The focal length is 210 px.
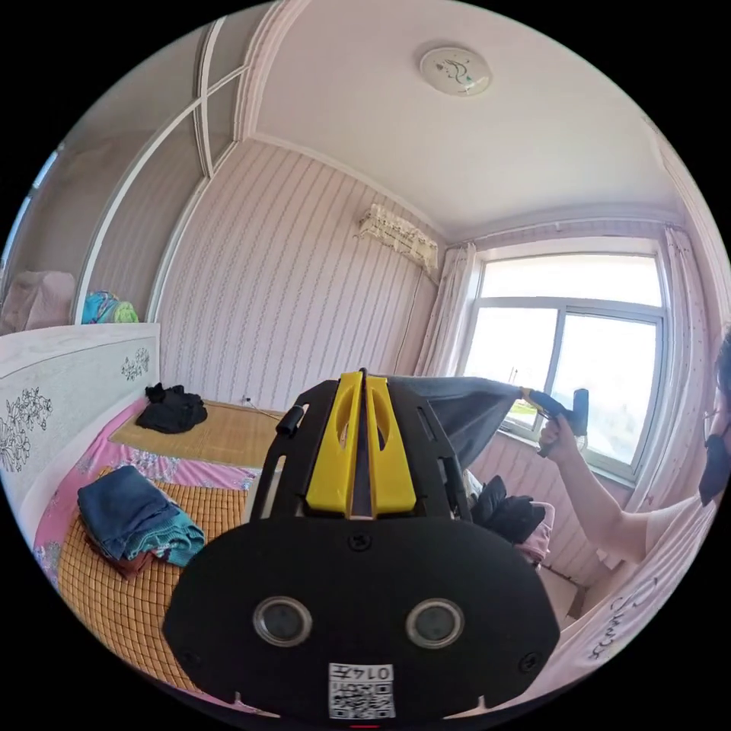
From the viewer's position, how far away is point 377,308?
7.041ft

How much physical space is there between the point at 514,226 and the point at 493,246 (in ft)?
1.147

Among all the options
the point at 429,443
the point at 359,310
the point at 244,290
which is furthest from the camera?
the point at 359,310

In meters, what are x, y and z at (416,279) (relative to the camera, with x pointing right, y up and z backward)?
(0.542, 1.080, -2.299)

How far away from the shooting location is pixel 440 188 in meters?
1.606

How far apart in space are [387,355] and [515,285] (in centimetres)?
165.3

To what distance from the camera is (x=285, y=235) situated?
4.984 feet

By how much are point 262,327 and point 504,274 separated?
101.60 inches

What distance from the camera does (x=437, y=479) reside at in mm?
66

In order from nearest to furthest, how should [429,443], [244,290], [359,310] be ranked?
[429,443]
[244,290]
[359,310]

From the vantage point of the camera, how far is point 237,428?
1317 millimetres

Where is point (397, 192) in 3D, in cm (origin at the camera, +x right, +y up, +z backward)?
(31.0, 194.4, -181.0)

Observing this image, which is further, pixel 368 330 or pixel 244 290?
pixel 368 330

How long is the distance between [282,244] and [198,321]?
937mm

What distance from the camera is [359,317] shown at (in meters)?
2.075

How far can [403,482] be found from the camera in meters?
0.066

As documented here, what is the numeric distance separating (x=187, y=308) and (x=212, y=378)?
61.9 centimetres

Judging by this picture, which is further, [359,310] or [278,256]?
[359,310]

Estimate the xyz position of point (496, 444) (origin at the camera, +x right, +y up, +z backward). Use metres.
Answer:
(1.225, -0.688, -1.789)

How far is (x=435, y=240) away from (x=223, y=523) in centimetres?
313.0

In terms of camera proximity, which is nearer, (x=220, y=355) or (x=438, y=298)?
(x=220, y=355)

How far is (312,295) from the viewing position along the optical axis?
1.784 metres

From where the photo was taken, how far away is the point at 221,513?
61.5 cm
